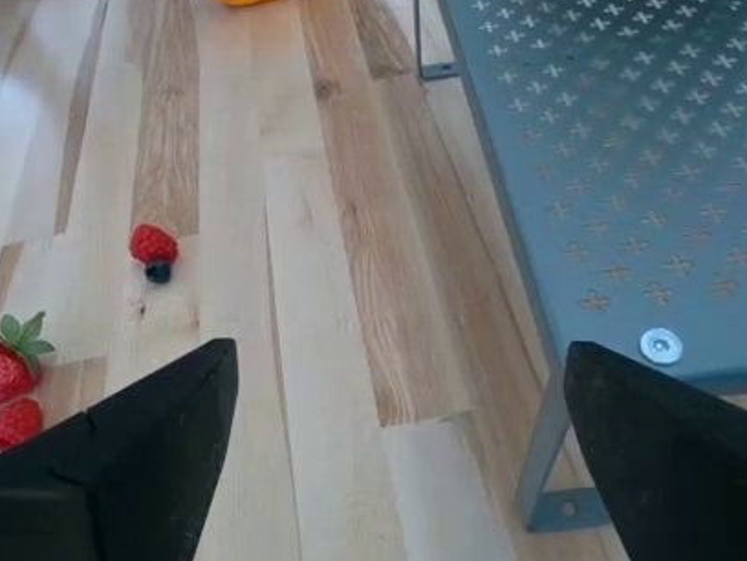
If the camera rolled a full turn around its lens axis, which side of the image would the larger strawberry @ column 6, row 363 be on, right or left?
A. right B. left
B

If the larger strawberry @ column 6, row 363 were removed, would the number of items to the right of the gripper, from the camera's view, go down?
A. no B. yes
A

